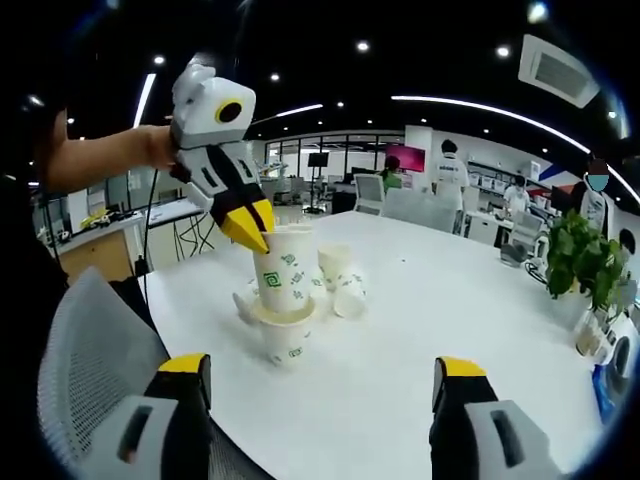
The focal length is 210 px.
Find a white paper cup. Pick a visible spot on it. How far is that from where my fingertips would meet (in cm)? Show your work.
Where the fingertips would meet: at (337, 342), depth ~ 12.8 cm
White paper cup: at (350, 299), depth ~ 34.0 cm
Forward = object depth - fingertip depth = 34.0 - 12.8 = 21.2 cm
Right of the fingertips ~ 3.8 cm
Down from the fingertips ~ 1.5 cm
Total distance = sqrt(forward**2 + right**2 + down**2) = sqrt(21.2**2 + 3.8**2 + 1.5**2) = 21.6 cm
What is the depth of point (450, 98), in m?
2.191
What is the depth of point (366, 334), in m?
0.321
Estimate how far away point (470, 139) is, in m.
3.400
